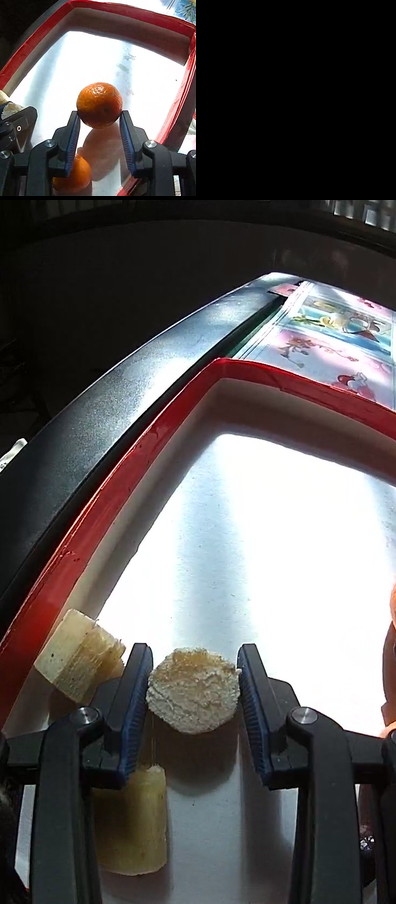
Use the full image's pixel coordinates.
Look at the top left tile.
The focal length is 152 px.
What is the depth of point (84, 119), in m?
0.116
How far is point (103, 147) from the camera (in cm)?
12.6
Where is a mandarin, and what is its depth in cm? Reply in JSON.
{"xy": [99, 104], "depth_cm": 11.1}
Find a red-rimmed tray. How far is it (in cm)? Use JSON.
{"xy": [132, 12], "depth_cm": 17.8}
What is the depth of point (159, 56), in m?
0.158
